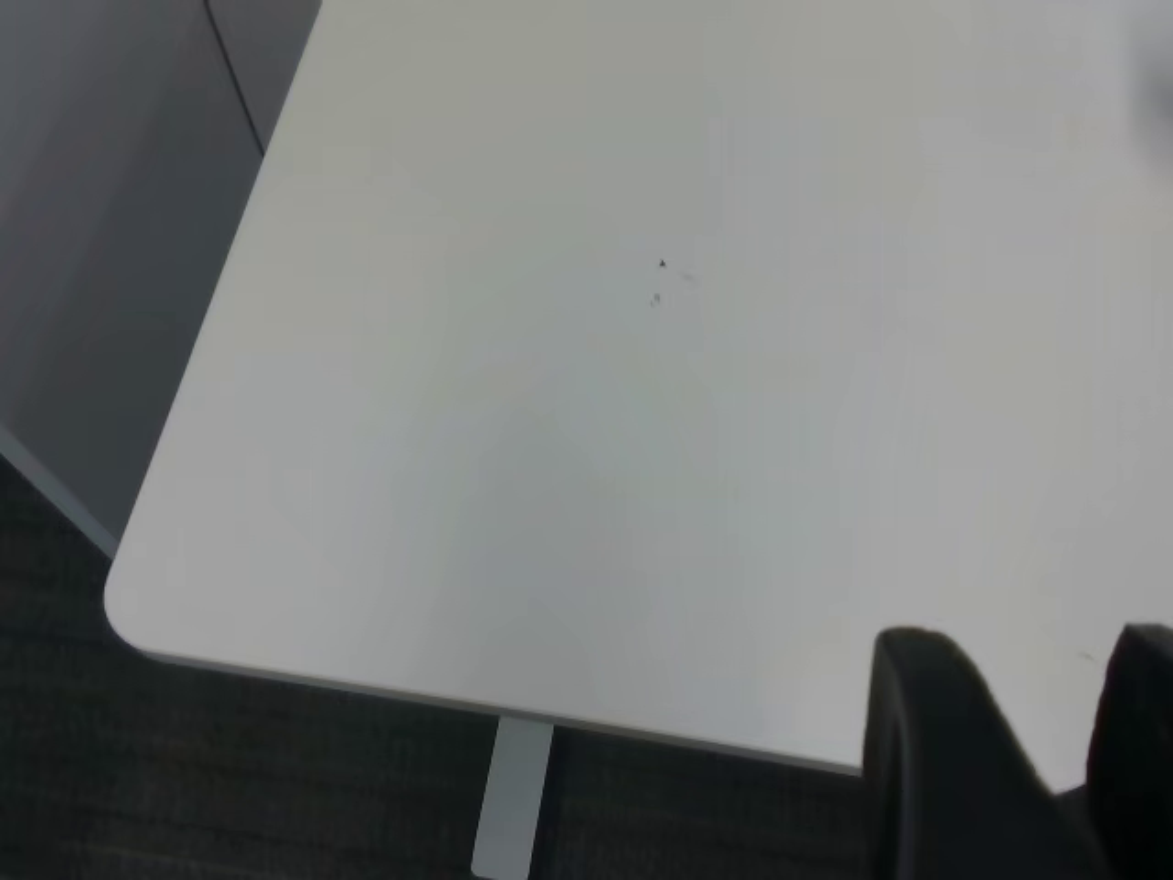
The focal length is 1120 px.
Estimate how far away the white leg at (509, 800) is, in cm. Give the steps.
True size ≈ 5.5 cm
Opposite edges: (485, 796), (539, 805)
Apparent size = sqrt((539 - 485)^2 + (805 - 796)^2) = 55 px
Depth = focal length * true size / apparent size = 1120 * 5.5 / 55 = 112.0 cm
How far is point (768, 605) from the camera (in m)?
0.492
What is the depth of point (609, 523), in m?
0.512
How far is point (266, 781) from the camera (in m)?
1.163
